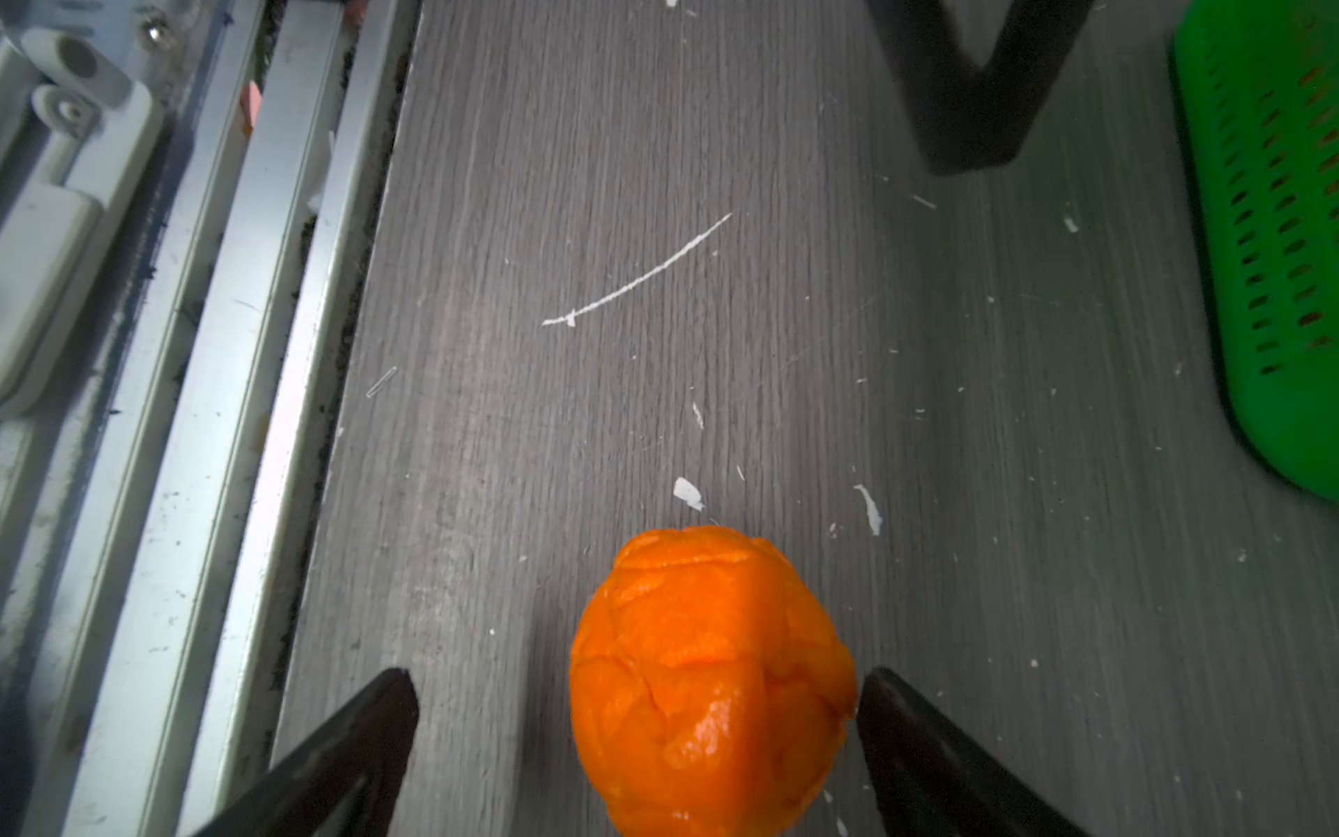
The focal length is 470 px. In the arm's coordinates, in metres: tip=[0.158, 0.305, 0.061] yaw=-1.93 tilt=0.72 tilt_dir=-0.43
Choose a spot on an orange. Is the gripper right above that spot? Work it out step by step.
Orange: pixel (713, 669)
Spot straight below the gripper: (647, 689)
Error right in the picture ≈ 0.012 m
Error up in the picture ≈ 0.006 m
Picture right, in the arm's axes = (cos(yaw), sin(yaw)) = (cos(-1.93), sin(-1.93)) = (-0.352, -0.936)
Picture up, in the arm's axes = (-sin(yaw), cos(yaw)) = (0.936, -0.352)
Move = error right · picture right + error up · picture up = 0.012 · (-0.352, -0.936) + 0.006 · (0.936, -0.352) = (0.001, -0.013) m
Goal = tip + move = (0.158, 0.305) + (0.001, -0.013) = (0.159, 0.292) m
Distance to move = √(0.001² + (-0.013)²) = 0.013 m
Lined up (within 0.02 m)? 0.013 < 0.02, so yes
